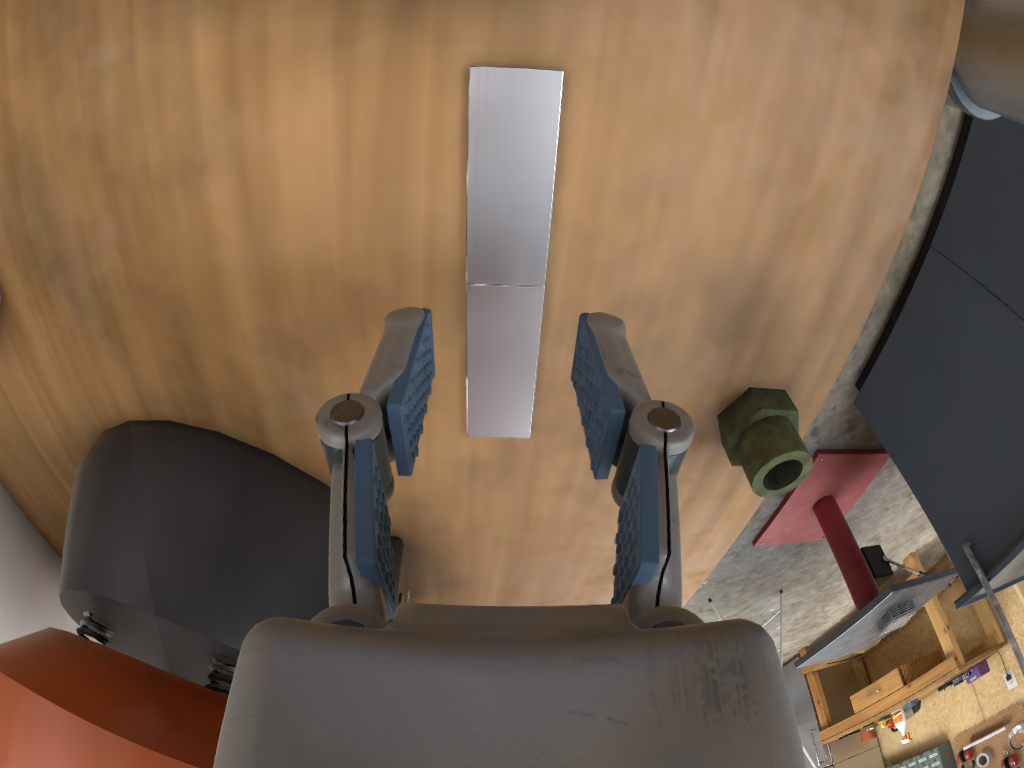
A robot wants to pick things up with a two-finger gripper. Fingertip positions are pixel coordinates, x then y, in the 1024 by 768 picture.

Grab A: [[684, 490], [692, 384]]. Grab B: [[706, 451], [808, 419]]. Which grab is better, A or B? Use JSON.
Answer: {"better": "B", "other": "misses"}

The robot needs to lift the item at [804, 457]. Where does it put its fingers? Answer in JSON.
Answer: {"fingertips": [[704, 458], [811, 395]]}

